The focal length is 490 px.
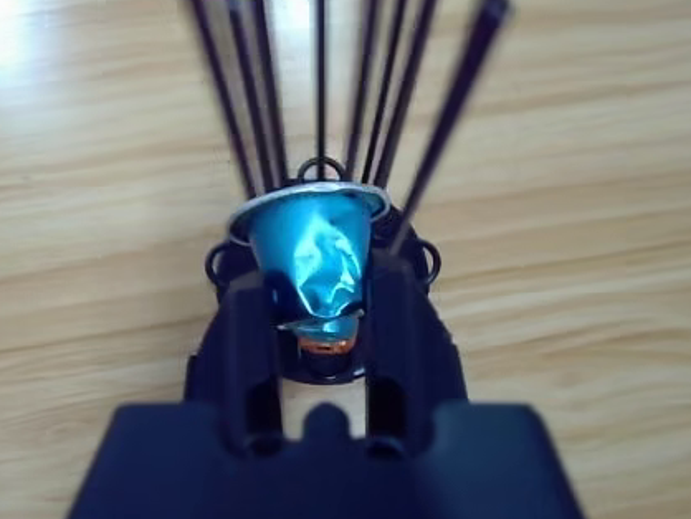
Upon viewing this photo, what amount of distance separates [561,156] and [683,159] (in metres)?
0.076

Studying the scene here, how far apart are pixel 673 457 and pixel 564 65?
235 mm

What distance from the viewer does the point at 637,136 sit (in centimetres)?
30.9

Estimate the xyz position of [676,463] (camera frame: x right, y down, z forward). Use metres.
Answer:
(0.167, 0.103, 0.247)

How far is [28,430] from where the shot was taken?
224mm

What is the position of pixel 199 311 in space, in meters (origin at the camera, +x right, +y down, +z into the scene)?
(-0.076, 0.027, 0.250)

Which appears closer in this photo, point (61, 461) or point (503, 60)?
point (61, 461)

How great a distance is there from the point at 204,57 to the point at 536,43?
0.682 feet

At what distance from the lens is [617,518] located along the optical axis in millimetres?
236

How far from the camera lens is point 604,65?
325mm

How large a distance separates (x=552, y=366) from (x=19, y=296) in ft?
0.914

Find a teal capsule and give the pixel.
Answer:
(313,253)

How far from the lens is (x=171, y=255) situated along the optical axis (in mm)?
259

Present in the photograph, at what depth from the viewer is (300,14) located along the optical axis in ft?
1.041

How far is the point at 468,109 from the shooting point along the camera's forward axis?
0.305 meters

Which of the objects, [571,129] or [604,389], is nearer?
[604,389]

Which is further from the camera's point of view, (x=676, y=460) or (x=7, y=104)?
(x=7, y=104)

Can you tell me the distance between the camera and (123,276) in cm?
25.3
